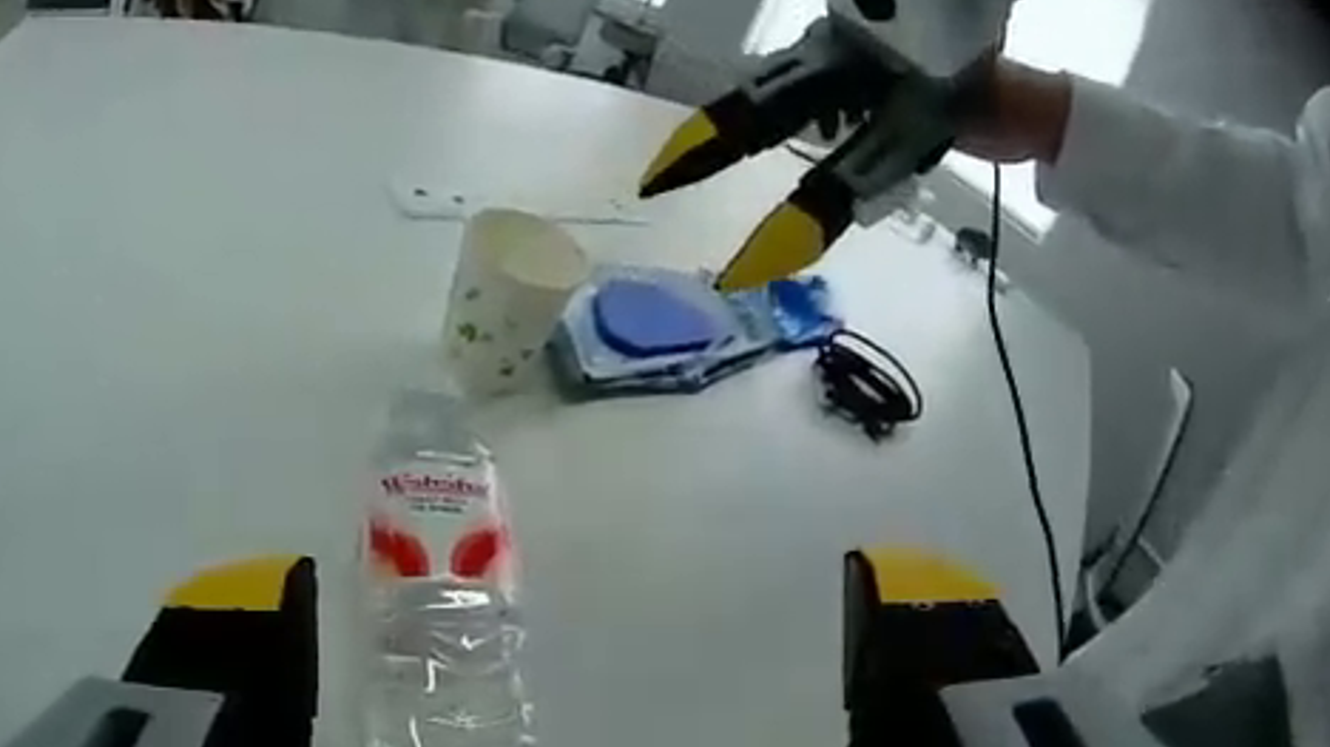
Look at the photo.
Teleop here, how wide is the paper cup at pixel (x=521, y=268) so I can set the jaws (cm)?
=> Probably around 5.4cm.
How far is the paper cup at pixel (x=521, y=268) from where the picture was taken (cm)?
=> Roughly 28.6cm.
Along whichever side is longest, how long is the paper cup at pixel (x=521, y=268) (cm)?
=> 10.2cm or so.
